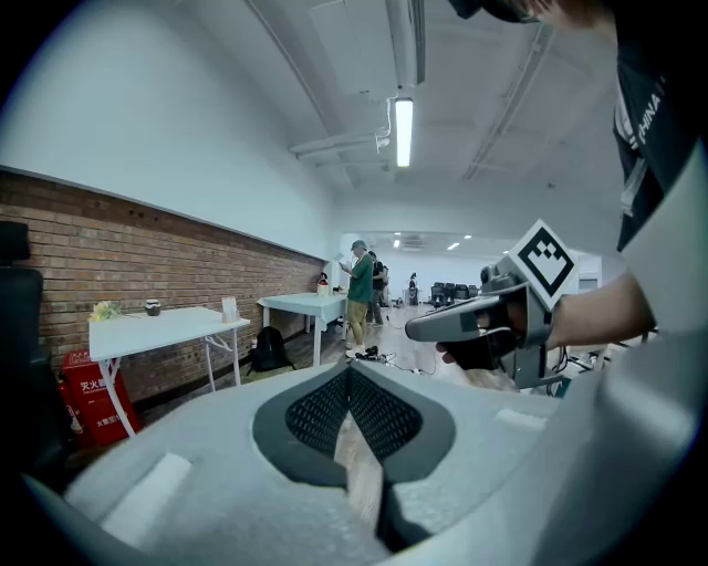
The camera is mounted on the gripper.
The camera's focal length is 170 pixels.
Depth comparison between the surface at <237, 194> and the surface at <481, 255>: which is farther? Comparing the surface at <237, 194> with the surface at <481, 255>, the object at greater depth is the surface at <481, 255>.
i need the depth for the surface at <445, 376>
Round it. In this image, the depth of the surface at <445, 376> is roughly 1.6 m.
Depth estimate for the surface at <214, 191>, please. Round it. Along the camera's viewing axis, the surface at <214, 191> is 1.0 m out.
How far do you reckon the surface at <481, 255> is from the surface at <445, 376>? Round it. The distance separating the surface at <481, 255> and the surface at <445, 376> is roughly 5.2 m.
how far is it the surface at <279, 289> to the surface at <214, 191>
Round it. The estimated distance from the surface at <214, 191> to the surface at <279, 289> is 1.4 m.
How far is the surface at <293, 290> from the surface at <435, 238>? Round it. The vector from the surface at <293, 290> to the surface at <435, 238> has a length of 4.6 m.
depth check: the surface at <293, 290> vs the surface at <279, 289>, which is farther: Measured from the camera, the farther of the surface at <293, 290> and the surface at <279, 289> is the surface at <293, 290>.
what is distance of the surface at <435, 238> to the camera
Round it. The camera depth at the surface at <435, 238> is 5.0 m.
